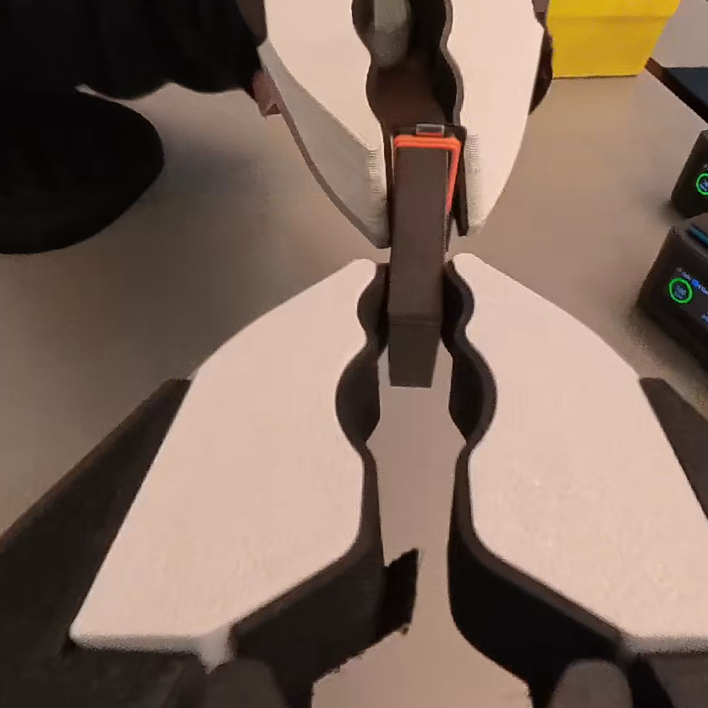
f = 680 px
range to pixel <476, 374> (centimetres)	9.7
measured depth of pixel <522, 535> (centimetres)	7.3
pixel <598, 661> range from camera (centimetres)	6.4
